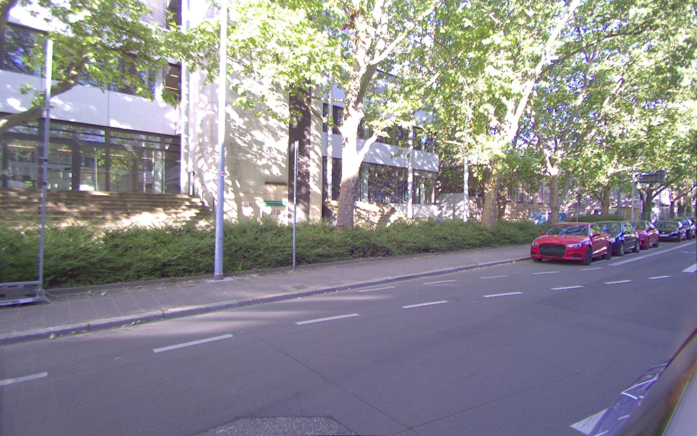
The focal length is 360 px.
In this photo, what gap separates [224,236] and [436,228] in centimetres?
930

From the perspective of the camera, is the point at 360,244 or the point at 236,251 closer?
the point at 236,251

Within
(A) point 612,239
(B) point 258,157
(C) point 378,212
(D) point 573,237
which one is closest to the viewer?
(D) point 573,237

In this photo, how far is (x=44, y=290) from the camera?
20.0ft

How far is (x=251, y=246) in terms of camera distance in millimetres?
9111

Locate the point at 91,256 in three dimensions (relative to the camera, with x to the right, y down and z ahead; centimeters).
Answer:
(-484, 79, 692)

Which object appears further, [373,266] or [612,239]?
[612,239]

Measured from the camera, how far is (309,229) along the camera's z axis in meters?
11.6

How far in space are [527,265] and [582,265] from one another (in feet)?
5.76

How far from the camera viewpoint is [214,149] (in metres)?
16.5

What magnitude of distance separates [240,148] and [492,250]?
39.5 feet

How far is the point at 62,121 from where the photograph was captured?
657 inches

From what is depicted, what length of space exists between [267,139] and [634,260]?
15.8 m

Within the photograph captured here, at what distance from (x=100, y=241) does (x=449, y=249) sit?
11269mm

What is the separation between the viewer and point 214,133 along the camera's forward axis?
16.5m

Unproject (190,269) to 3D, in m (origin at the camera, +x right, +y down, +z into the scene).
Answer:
(-3.36, 1.16, 7.91)

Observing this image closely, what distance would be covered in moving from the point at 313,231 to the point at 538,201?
54.0 m

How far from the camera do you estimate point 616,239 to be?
15.0m

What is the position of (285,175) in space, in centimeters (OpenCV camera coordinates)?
(-300, -189, 1845)

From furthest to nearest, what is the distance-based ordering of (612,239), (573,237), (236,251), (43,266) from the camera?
(612,239) > (573,237) > (236,251) > (43,266)

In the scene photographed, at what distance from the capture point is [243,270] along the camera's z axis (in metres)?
8.57

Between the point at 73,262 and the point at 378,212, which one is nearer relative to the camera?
the point at 73,262

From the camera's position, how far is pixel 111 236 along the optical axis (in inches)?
319
